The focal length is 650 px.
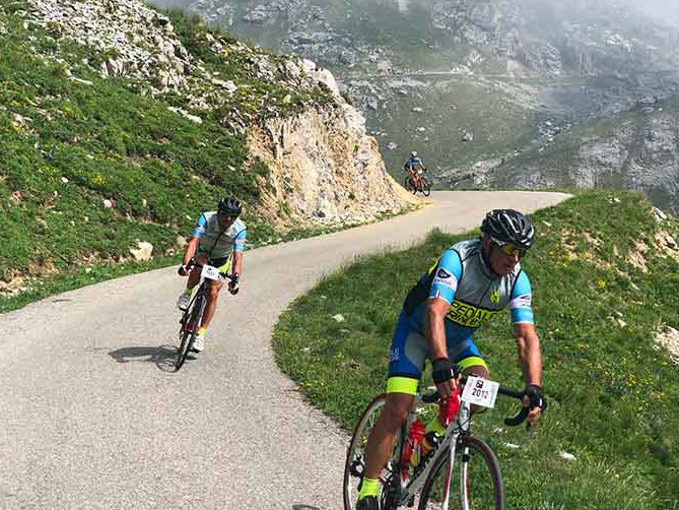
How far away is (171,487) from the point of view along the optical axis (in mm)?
6341

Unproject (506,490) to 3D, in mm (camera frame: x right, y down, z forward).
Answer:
(1732, 2430, 6643)

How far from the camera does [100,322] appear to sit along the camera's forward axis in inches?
517

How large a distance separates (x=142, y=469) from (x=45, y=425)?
70.7 inches

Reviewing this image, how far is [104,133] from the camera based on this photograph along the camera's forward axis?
2512cm

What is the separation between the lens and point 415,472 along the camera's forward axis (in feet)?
17.4

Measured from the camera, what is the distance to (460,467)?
4.81 meters

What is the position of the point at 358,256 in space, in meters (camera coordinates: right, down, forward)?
(0.61, 0.05, 20.42)

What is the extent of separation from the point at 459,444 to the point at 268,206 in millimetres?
24175

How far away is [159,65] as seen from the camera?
32446mm

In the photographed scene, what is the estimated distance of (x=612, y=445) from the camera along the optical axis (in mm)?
11309

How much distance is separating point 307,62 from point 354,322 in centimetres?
2937

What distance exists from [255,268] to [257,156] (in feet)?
36.2

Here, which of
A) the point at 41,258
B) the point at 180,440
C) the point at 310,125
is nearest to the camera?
the point at 180,440

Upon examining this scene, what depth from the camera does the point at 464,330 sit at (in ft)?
18.5

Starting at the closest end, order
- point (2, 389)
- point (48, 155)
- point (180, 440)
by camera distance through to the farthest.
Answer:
point (180, 440)
point (2, 389)
point (48, 155)

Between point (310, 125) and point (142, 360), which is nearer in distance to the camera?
point (142, 360)

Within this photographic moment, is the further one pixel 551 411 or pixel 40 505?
pixel 551 411

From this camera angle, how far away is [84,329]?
12.6 metres

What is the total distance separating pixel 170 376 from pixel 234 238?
2659mm

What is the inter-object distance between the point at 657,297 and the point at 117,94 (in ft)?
76.5

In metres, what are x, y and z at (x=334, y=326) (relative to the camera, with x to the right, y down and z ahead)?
(-0.10, 1.48, 13.45)

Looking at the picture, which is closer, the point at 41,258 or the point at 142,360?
the point at 142,360
